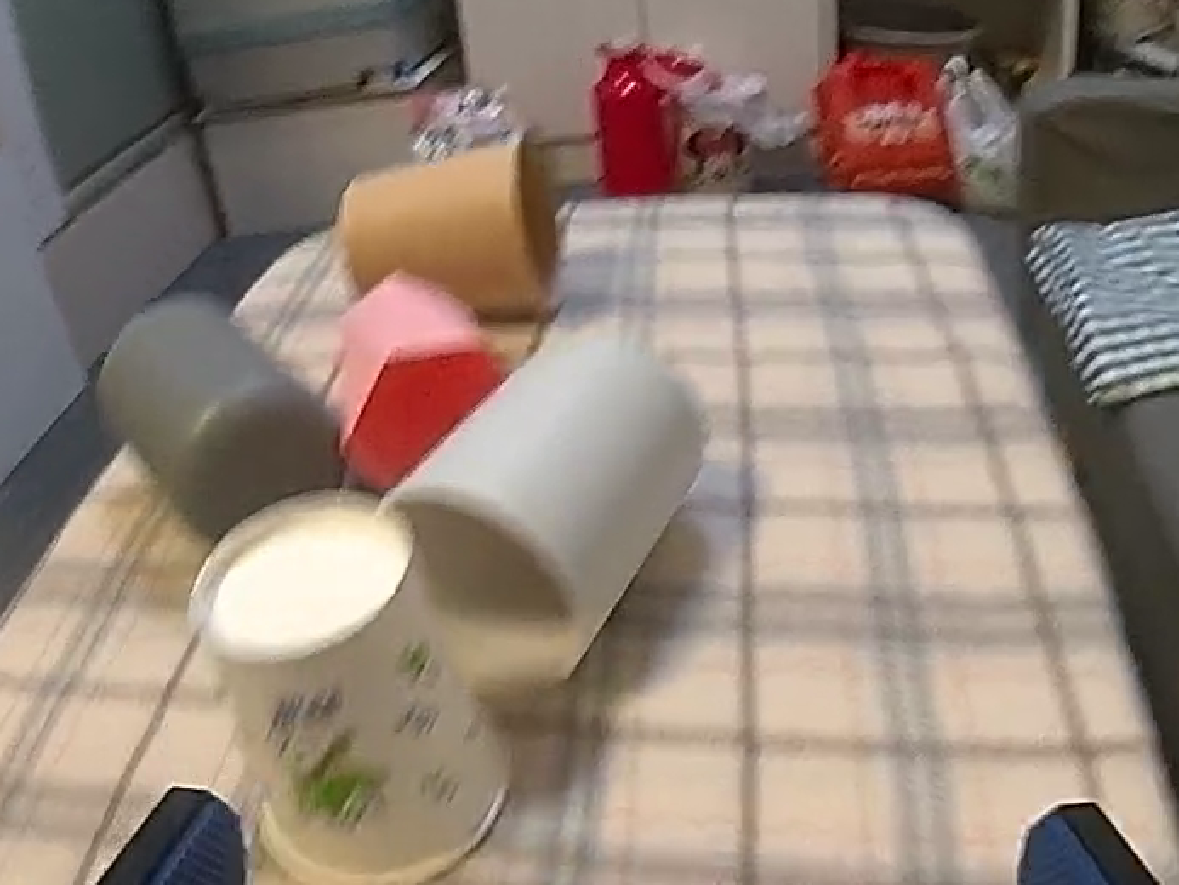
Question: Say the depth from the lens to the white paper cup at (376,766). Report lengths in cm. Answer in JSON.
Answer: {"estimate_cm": 23.7}

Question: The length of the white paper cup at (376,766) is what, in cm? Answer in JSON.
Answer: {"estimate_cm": 10.2}

